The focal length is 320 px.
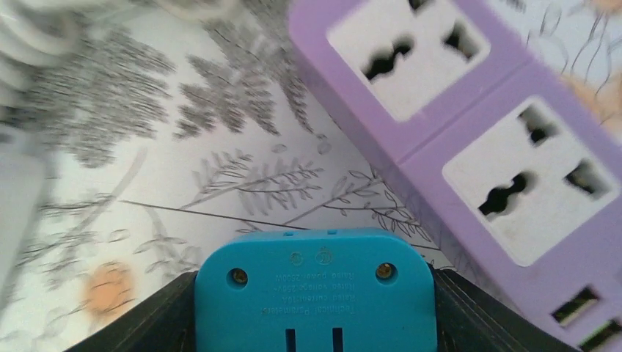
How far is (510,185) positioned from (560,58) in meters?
0.069

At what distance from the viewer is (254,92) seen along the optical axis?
0.122 meters

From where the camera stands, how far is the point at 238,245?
0.083 m

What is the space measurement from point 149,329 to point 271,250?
0.104 ft

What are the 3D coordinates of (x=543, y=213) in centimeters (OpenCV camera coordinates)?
(6.1, 0.9, 8.2)

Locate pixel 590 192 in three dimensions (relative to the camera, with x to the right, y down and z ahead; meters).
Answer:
(0.074, 0.004, 0.083)

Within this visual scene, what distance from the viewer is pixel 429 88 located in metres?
0.087

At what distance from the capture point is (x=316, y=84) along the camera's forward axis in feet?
0.339

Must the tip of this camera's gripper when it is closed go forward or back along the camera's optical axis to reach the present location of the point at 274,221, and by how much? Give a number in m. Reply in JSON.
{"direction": "forward", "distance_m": 0.022}

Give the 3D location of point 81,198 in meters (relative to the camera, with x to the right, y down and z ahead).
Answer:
(-0.091, 0.008, 0.123)

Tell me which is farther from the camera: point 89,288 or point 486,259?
point 89,288

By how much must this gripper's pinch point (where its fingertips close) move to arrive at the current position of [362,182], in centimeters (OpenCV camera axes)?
(1.7, -3.3, 2.1)

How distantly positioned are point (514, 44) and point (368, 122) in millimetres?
45

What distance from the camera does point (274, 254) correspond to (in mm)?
82

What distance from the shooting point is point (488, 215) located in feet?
0.281

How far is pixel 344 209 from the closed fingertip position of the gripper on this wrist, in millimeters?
32

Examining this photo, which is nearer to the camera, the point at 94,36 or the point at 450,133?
the point at 450,133

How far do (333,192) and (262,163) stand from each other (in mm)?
29

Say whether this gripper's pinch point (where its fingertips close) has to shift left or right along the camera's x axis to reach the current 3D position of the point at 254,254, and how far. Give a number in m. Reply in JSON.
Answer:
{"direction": "left", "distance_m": 0.017}

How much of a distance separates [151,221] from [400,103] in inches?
3.92

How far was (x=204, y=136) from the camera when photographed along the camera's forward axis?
12.2 centimetres

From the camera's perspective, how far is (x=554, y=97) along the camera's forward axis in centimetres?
8.4

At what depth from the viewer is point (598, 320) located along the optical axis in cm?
7.9

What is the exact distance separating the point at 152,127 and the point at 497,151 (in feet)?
0.394

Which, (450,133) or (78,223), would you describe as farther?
(78,223)
